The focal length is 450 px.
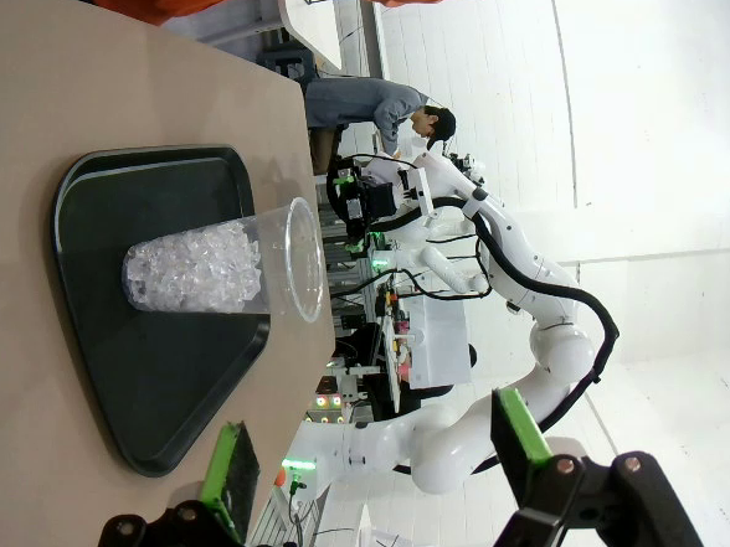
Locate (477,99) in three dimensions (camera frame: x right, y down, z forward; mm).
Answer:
(1010, -1580, 3767)

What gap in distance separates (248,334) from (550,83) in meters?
3.989

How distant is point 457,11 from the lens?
139.58 inches

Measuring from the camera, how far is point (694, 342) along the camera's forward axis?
3930 mm

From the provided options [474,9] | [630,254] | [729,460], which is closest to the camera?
[729,460]

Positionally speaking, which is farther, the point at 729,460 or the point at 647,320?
the point at 647,320

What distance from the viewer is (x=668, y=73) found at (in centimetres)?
331.8

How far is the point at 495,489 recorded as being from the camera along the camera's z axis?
2.973 m

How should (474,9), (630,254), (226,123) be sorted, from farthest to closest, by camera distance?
(630,254) > (474,9) > (226,123)

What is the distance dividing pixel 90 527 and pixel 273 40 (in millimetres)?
3244

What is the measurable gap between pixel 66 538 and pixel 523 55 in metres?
4.316

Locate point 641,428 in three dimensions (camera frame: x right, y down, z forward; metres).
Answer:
(2.347, 1.287, 3.133)

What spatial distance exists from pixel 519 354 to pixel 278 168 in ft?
12.632

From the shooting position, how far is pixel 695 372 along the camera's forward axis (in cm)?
365.1

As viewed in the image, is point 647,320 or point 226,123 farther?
point 647,320

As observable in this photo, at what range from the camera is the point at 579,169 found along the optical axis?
3774 mm

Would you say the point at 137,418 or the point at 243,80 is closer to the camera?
the point at 137,418

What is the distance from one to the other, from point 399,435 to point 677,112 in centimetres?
433.0

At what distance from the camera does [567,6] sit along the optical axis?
3.344 meters

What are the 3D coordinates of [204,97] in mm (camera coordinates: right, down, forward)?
(-185, -206, 470)

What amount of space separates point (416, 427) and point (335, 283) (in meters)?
1.884

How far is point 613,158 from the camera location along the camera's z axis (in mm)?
3678

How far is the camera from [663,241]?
3784 millimetres
